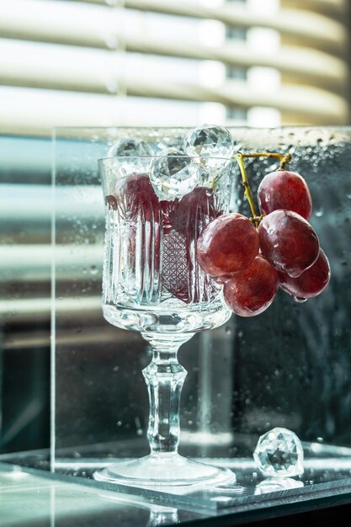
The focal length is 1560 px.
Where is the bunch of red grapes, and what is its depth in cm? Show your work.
Location: (266, 248)
Edge pixels: (229, 306), (306, 184)
Size in the image = sqrt((306 - 229)^2 + (306 - 184)^2) = 144 px
True size: about 6.4 cm
Depth = focal length * true size / size in the image = 1560 * 6.4 / 144 = 69.3 cm
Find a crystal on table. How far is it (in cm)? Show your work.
Location: (279, 453)
Edge pixels: (261, 436), (301, 473)
Size in the image = sqrt((301 - 261)^2 + (473 - 436)^2) = 54 px
True size: about 2.6 cm
Depth = focal length * true size / size in the image = 1560 * 2.6 / 54 = 75.1 cm
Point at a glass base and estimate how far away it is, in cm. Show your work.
Location: (166, 473)
Edge pixels: (95, 471), (235, 476)
Size in the image = sqrt((235 - 95)^2 + (476 - 471)^2) = 140 px
True size: about 6.5 cm
Depth = focal length * true size / size in the image = 1560 * 6.5 / 140 = 72.4 cm
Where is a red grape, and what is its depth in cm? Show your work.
Location: (288, 242)
Edge pixels: (268, 214), (306, 268)
Size in the image = sqrt((306 - 268)^2 + (268 - 214)^2) = 66 px
True size: about 2.9 cm
Depth = focal length * true size / size in the image = 1560 * 2.9 / 66 = 68.5 cm
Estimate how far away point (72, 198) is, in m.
0.821
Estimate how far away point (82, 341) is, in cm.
82.0
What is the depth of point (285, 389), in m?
0.827
